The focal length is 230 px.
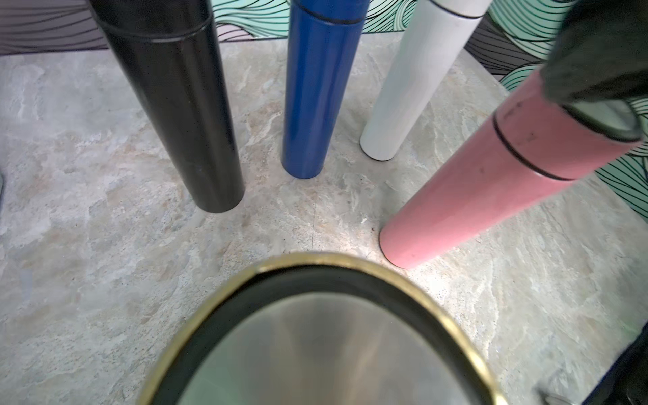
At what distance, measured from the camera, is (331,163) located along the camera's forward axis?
36.0 centimetres

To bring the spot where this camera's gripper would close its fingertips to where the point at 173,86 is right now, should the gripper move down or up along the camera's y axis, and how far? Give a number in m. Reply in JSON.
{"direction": "up", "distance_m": 0.122}

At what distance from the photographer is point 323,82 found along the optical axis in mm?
211

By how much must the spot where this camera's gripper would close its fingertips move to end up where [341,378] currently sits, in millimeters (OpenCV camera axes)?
(6, -3, -28)

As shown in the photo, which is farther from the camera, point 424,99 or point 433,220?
point 424,99

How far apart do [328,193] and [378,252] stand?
0.104 metres

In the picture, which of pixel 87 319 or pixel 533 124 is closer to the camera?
pixel 533 124

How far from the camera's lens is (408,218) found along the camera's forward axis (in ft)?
0.814

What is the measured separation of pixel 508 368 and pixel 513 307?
0.074 meters

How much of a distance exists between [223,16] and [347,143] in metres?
0.355

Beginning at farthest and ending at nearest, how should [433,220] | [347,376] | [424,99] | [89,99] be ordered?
1. [89,99]
2. [424,99]
3. [433,220]
4. [347,376]

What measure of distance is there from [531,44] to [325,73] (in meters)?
0.666

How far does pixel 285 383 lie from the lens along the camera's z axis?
91mm

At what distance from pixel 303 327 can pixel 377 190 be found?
27.6 centimetres

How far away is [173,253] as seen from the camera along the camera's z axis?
259 mm

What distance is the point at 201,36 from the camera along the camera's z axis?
0.138 m

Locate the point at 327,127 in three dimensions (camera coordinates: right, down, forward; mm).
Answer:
(9, -86, 264)

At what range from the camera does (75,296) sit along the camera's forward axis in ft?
0.740

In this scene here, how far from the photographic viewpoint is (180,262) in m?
0.257

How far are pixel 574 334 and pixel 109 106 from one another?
0.716m

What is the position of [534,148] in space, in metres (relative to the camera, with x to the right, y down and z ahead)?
(0.124, -0.031, 0.130)

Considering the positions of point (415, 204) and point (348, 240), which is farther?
point (348, 240)

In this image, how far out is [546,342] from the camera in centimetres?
28.9

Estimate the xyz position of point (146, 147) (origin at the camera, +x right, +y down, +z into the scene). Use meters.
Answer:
(-0.241, -0.077, 0.315)

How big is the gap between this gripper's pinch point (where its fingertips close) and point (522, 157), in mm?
151

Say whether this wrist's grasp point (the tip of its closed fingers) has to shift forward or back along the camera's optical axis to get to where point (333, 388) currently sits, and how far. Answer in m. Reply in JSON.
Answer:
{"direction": "back", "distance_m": 0.031}

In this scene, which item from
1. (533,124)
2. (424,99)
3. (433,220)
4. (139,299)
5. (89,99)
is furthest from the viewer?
(89,99)
